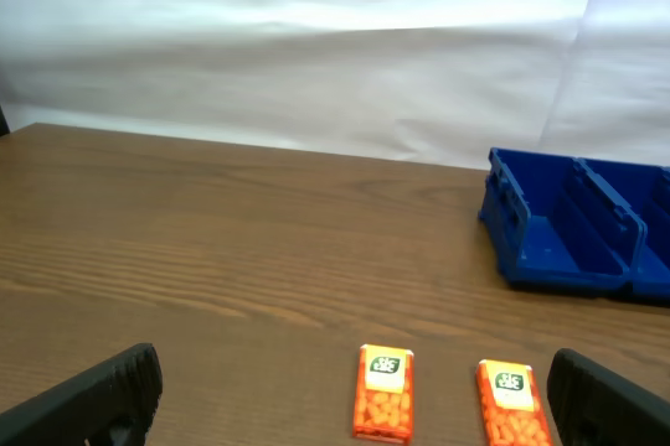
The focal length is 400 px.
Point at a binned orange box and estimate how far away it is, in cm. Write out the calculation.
Location: (384, 397)
Edge pixels: (356, 391), (413, 397)
Size in the image = √((413 − 356)² + (397 − 391)²) = 57 px
Physical size ≈ 3.7 cm
Distance = focal length × physical size / size in the image = 400 × 3.7 / 57 = 26.0 cm
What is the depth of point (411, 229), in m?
0.452
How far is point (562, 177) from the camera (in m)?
0.457
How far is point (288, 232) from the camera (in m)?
0.430
